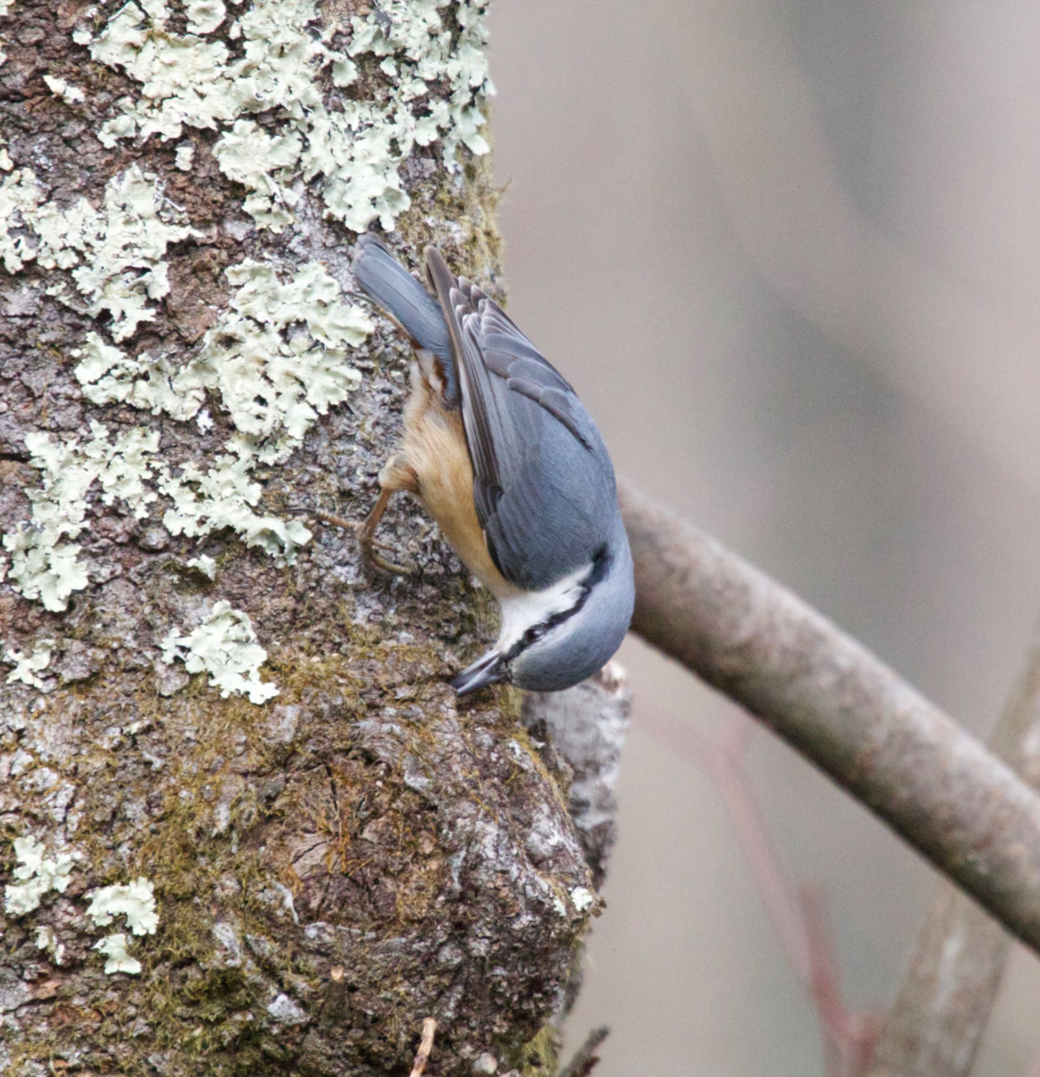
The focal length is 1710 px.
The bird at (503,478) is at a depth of 16.4 in.
